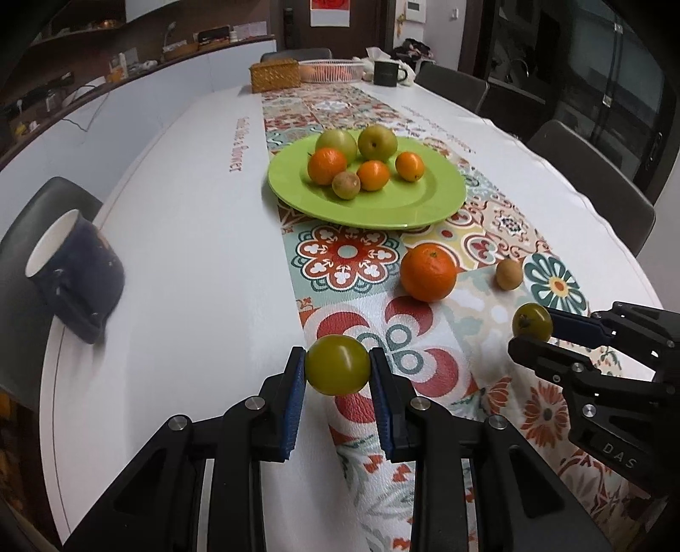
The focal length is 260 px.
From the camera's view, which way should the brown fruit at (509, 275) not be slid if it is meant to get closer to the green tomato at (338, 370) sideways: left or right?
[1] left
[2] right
[2]
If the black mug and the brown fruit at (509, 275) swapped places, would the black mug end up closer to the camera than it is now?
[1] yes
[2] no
[1]
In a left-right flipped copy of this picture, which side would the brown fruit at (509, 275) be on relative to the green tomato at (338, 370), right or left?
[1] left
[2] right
[1]
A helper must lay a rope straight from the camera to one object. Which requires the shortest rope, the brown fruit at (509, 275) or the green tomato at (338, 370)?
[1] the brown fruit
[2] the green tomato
[2]
